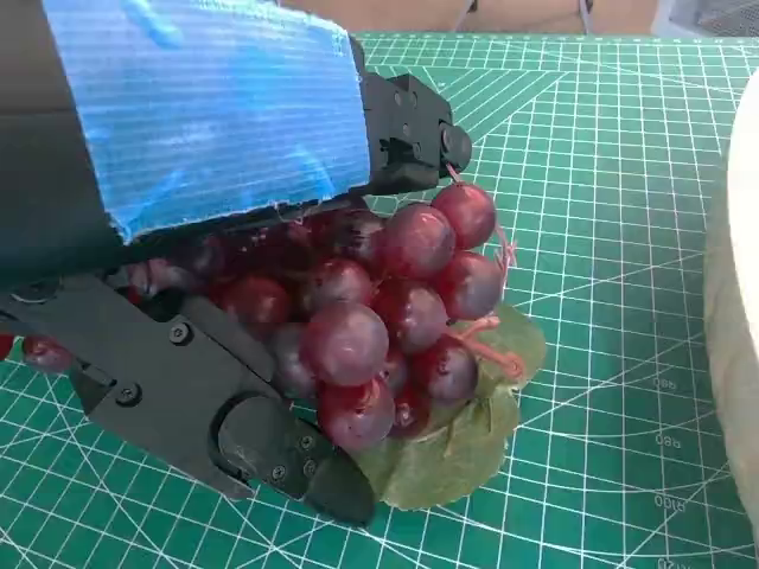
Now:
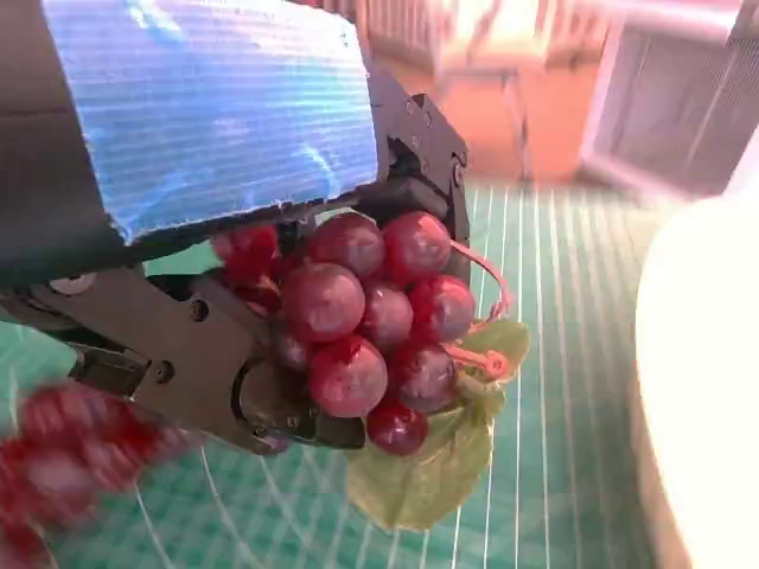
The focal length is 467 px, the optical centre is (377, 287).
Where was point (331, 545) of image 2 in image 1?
hidden
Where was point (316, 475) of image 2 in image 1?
hidden
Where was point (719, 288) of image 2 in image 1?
out of view
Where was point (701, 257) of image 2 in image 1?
out of view
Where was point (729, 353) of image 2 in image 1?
out of view
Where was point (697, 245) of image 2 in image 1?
out of view
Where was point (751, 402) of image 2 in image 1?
out of view
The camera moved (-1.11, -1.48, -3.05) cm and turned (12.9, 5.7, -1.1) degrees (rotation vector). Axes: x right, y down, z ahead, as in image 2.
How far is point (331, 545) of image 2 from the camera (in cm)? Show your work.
Match in image 1: hidden, so can't triangulate
Depth by eye ≈ 15.7 cm
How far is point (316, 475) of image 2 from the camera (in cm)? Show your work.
Match in image 1: hidden, so can't triangulate
Depth by eye ≈ 17.7 cm
